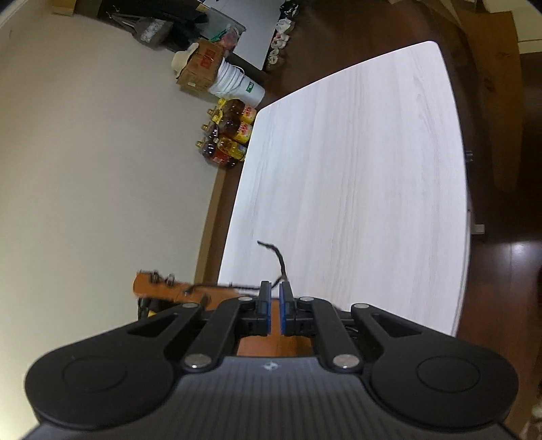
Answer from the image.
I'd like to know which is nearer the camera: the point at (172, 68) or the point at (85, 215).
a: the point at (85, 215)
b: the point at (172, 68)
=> a
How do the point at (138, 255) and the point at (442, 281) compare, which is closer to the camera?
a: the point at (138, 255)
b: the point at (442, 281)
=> b
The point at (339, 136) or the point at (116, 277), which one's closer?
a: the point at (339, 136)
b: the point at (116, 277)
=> a
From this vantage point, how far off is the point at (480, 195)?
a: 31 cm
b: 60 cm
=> b
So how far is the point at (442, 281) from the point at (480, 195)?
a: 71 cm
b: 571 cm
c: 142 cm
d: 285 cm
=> a
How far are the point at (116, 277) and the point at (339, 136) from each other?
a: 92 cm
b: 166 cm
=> b
